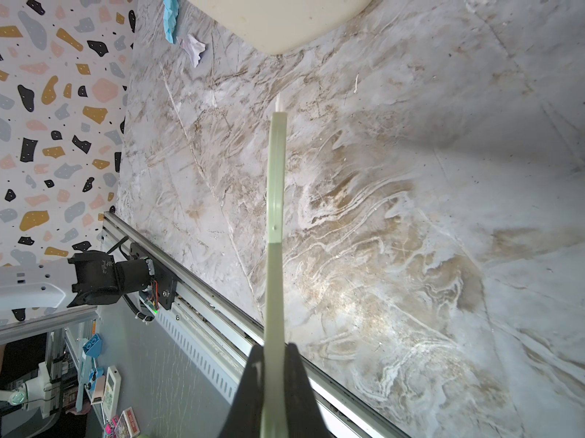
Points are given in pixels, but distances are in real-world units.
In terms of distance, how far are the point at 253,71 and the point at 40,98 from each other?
0.558 m

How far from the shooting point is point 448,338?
229mm

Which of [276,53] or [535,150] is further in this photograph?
[276,53]

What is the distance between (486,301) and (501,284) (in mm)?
17

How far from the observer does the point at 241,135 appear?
37.3cm

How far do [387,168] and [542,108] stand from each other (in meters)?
0.113

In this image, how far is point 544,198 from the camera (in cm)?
19.7

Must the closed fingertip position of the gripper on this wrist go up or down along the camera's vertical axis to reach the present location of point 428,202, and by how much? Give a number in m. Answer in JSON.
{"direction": "up", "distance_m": 0.064}

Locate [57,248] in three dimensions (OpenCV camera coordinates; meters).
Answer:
(-0.643, 0.075, 0.623)

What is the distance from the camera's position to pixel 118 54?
0.620 metres

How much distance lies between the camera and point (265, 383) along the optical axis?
77mm

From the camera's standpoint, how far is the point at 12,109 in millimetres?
496

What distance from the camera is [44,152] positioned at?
0.555m

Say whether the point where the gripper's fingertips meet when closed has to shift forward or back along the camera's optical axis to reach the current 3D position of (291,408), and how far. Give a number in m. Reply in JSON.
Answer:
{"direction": "back", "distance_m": 0.030}

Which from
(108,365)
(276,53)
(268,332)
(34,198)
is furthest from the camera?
(108,365)

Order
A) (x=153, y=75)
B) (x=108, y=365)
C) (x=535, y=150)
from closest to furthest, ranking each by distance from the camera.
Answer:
(x=535, y=150)
(x=153, y=75)
(x=108, y=365)

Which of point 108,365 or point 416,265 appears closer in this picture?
point 416,265

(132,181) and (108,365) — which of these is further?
(108,365)

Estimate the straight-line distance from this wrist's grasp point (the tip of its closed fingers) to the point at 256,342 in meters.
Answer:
0.296

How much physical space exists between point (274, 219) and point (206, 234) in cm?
32.8

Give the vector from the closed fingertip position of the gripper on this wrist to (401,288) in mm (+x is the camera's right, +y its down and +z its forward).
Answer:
(114, 14, 156)

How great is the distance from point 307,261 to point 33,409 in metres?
1.561

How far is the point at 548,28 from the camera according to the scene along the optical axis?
19.7cm

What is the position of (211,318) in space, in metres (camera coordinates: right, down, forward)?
(-0.140, 0.158, 0.411)

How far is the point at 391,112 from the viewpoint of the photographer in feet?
0.839

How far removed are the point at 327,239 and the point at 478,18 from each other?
0.227m

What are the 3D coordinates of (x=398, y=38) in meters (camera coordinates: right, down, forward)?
(0.104, -0.168, 0.252)
